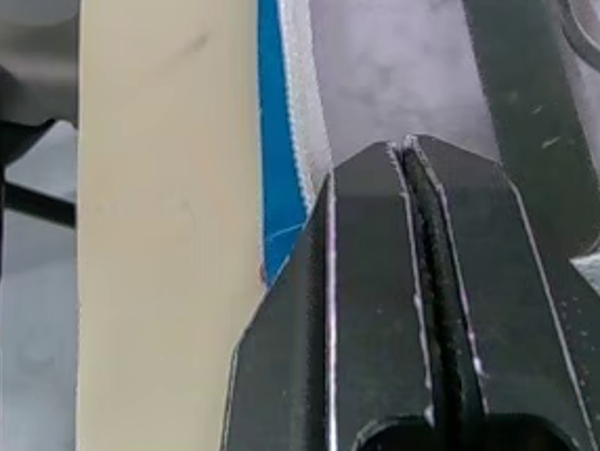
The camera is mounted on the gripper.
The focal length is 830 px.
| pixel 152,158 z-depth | 11.5 cm |
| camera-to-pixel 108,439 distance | 10.4 cm |
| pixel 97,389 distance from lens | 10.7 cm |
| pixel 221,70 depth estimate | 11.5 cm |
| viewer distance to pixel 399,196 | 8.5 cm |
